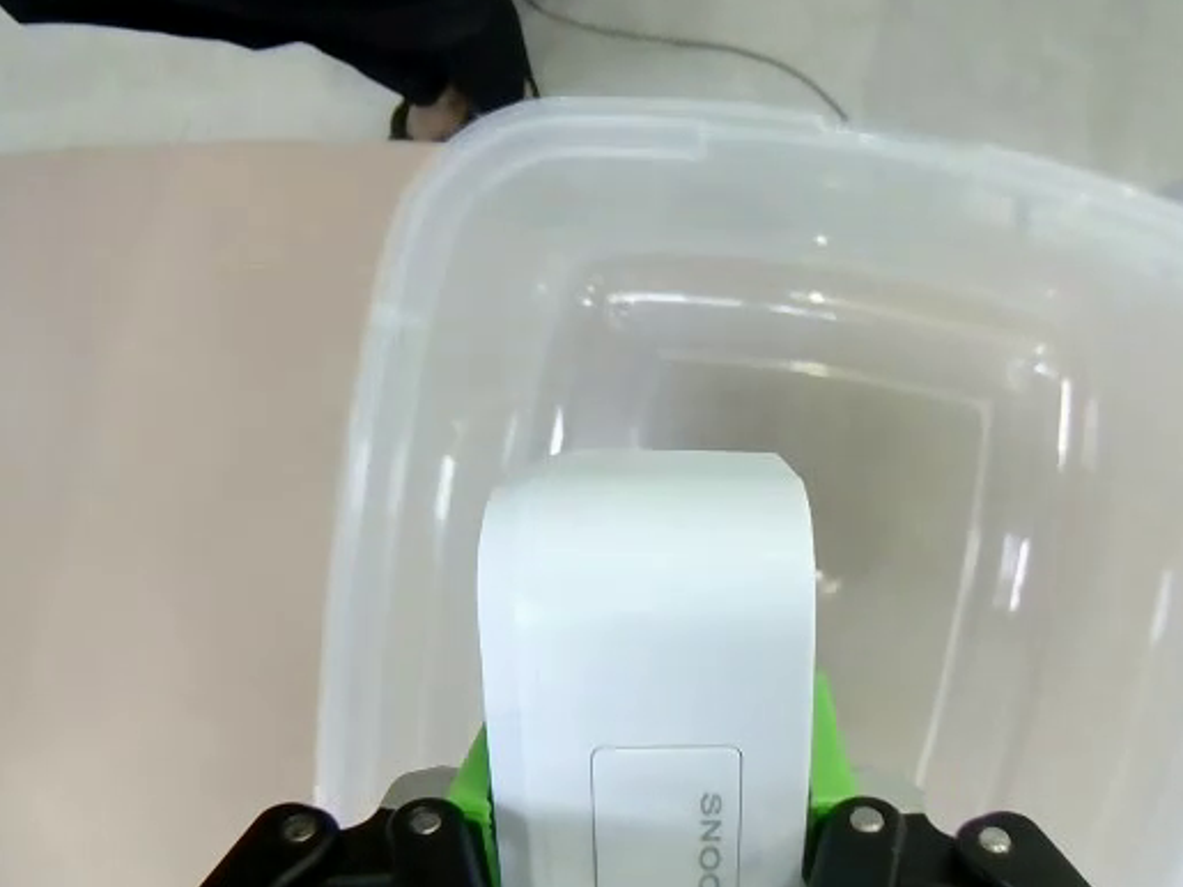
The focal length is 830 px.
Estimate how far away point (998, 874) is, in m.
0.09
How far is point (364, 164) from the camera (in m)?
0.27
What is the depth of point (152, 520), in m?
0.29
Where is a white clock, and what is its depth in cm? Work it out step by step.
Position in the image: (644, 674)
Edge pixels: (488, 724), (812, 724)
Apparent size = 812 - 488 = 324 px
True size ≈ 4.3 cm
Distance = focal length · true size / apparent size = 830 · 4.3 / 324 = 11.0 cm
